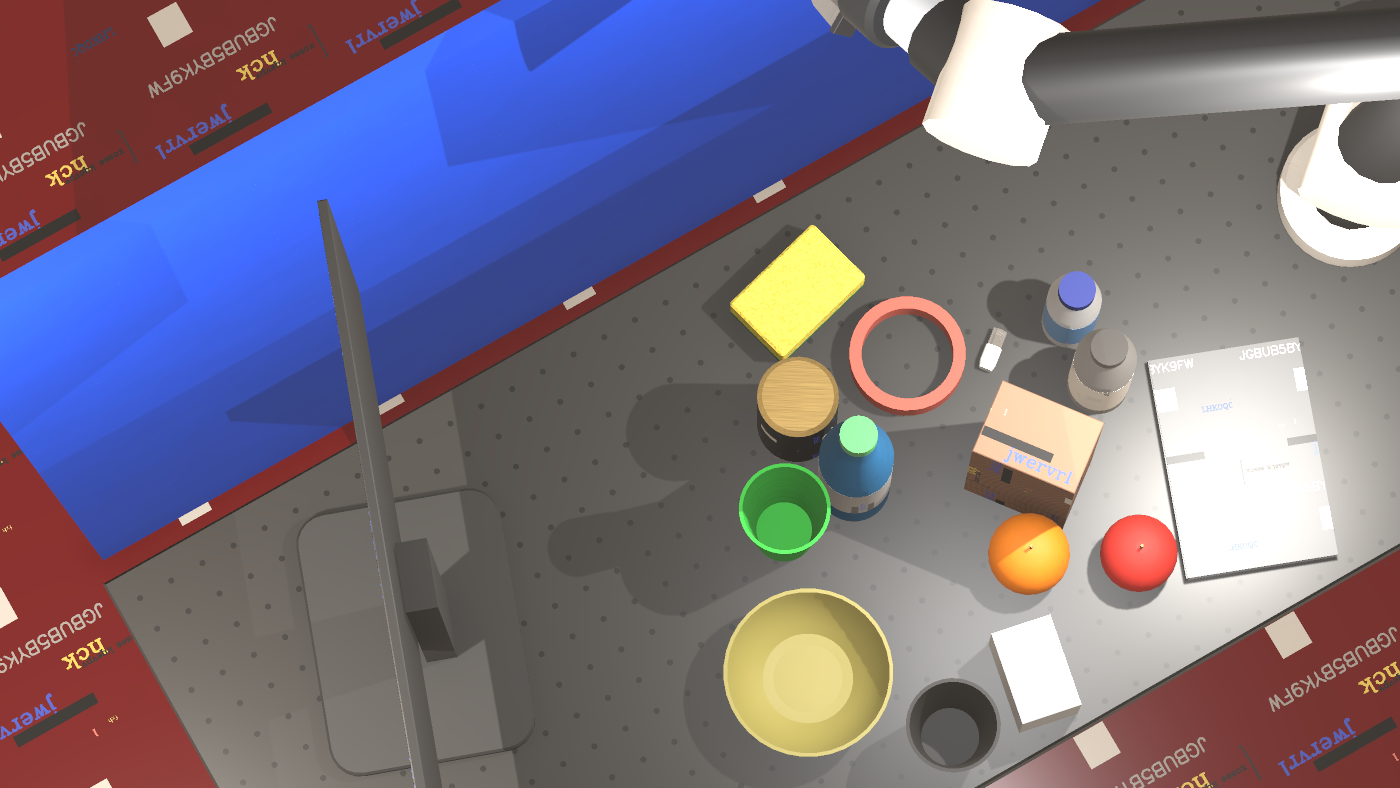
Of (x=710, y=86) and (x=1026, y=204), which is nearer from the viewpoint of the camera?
(x=1026, y=204)

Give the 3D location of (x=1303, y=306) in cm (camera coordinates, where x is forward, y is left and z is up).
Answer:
(448.0, -50.1, 7.3)

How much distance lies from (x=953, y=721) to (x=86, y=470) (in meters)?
0.903

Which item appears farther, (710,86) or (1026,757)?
(710,86)

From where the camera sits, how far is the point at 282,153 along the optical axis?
4.230 m

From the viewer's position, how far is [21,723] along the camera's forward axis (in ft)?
17.105

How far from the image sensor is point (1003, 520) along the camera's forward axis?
4.449m

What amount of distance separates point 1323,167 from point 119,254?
3.140 feet

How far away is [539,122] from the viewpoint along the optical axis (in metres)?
4.579

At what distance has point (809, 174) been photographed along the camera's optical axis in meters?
5.309

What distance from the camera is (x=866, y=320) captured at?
445.7 centimetres

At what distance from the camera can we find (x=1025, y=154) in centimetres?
404.3

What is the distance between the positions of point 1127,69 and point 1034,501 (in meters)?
0.505

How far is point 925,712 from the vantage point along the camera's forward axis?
439.4cm

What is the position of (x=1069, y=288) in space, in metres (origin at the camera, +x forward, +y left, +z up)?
(4.355, -0.298, 0.085)

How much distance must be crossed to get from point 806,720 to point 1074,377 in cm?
35.6

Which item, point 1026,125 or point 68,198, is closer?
point 1026,125
